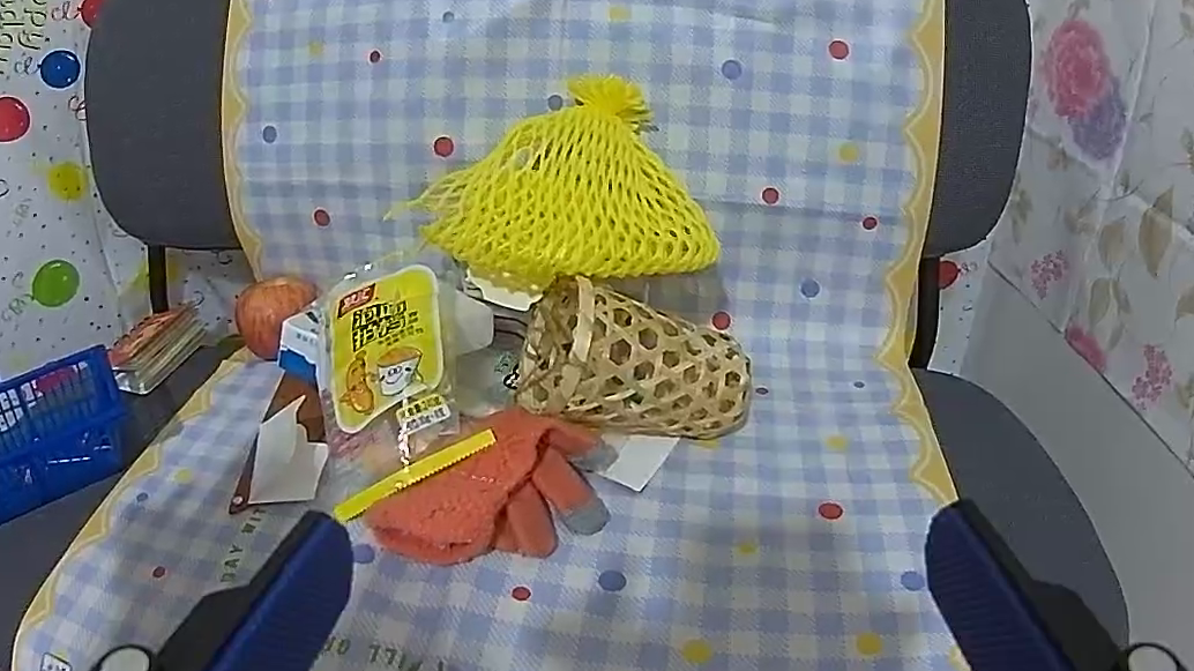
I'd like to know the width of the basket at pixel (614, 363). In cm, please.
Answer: 7.6 centimeters.
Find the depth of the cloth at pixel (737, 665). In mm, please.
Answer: 324 millimeters.
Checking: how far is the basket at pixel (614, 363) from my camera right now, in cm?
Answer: 40.2 centimeters.
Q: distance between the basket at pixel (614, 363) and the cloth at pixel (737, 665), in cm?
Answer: 17.9 centimeters.
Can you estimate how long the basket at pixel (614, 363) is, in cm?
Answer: 15.0 centimeters.
